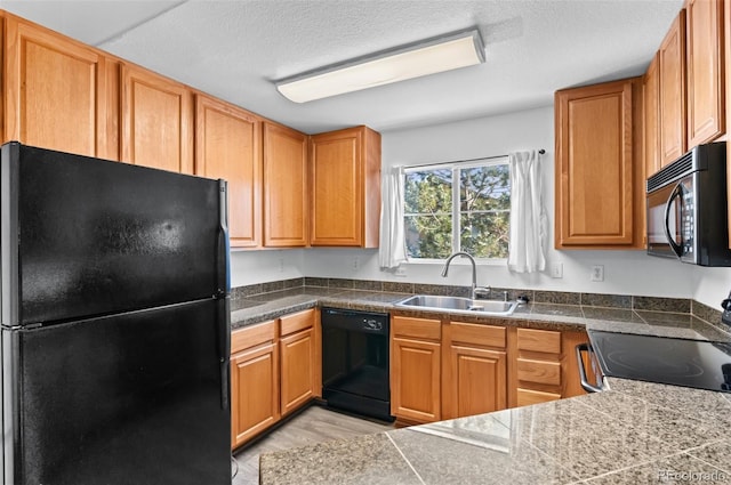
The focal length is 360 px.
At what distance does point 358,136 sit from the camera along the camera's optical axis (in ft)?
10.2

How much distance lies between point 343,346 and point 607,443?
215 cm

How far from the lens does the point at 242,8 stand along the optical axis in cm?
150

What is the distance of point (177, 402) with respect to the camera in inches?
60.7

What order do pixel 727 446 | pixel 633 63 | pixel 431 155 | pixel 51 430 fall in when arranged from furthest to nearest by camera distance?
pixel 431 155 → pixel 633 63 → pixel 51 430 → pixel 727 446

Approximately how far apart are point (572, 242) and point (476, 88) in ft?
3.83

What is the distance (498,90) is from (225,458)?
8.67 ft

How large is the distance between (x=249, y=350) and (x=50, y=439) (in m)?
1.18

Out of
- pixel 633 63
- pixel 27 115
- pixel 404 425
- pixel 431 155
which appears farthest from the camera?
pixel 431 155

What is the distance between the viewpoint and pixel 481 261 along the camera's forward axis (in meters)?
2.92

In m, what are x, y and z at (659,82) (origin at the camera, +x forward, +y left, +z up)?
(1.83, -1.49, 0.81)

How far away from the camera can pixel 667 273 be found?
7.63 ft

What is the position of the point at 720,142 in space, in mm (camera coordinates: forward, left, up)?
(1156, -1136, 322)

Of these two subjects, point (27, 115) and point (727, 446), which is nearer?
point (727, 446)

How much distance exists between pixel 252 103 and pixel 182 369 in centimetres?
183

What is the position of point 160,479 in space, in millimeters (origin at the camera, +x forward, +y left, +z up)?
(1468, 834, -966)

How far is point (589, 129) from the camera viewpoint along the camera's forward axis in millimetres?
2258

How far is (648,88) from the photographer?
2.04 m

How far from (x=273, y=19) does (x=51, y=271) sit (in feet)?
4.26

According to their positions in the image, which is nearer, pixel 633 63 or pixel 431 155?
pixel 633 63

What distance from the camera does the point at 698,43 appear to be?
1.33m

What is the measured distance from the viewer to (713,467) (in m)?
0.69
